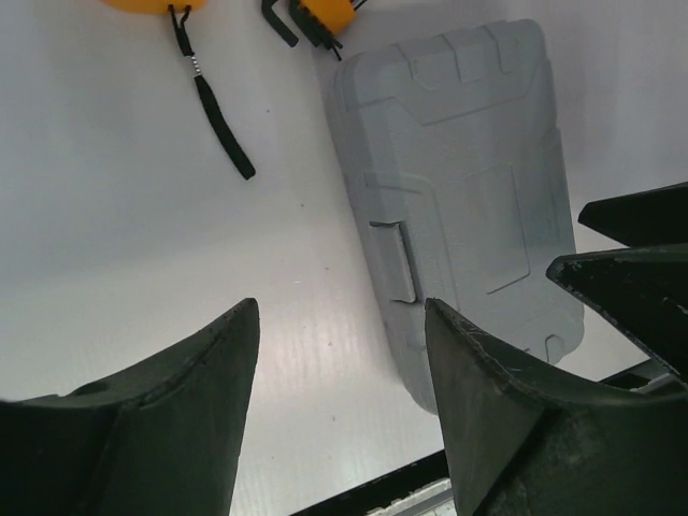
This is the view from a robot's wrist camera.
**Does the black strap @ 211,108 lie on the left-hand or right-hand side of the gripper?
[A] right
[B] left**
[B] left

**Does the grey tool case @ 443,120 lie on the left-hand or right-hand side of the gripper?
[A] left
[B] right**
[B] right

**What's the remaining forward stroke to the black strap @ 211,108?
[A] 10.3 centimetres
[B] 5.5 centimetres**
[A] 10.3 centimetres

